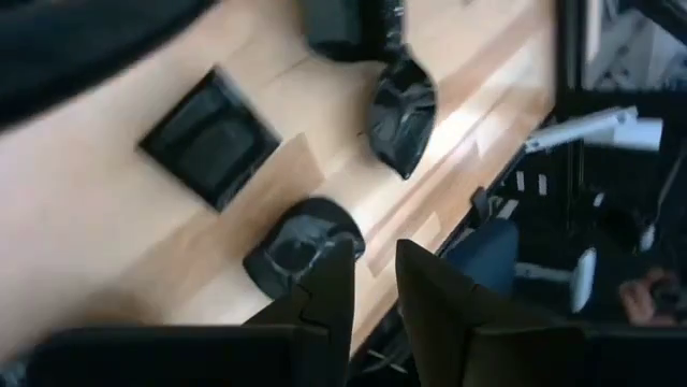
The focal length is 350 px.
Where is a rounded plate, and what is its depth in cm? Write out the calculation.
Pixel: (302, 242)
Edges: (246, 271), (352, 219)
Size in the image = √((352 − 246)² + (271 − 219)²) = 118 px
Physical size ≈ 8.7 cm
Distance from the camera = focal length × physical size / size in the image = 350 × 8.7 / 118 = 25.8 cm
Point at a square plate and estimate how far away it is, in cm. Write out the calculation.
Pixel: (209, 140)
Edges: (177, 106), (250, 177)
Size in the image = √((250 − 177)² + (177 − 106)²) = 102 px
Physical size ≈ 6.0 cm
Distance from the camera = focal length × physical size / size in the image = 350 × 6.0 / 102 = 20.6 cm
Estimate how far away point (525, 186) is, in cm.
69.0
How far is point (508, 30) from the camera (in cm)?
40.9
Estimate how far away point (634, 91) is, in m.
0.493
